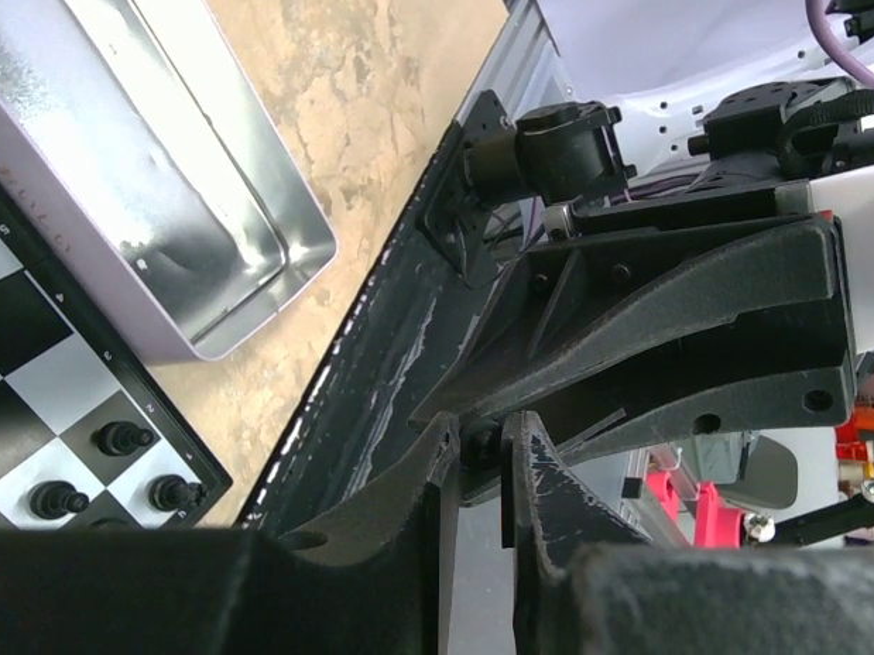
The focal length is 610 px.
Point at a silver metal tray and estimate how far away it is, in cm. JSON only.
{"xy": [102, 58], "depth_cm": 29.7}
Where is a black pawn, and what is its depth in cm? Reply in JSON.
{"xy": [55, 500], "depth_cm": 24.6}
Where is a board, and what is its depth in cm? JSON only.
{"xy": [34, 380], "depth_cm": 25.0}
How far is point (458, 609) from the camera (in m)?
0.498
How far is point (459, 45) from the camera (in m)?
0.588
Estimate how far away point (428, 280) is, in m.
0.505
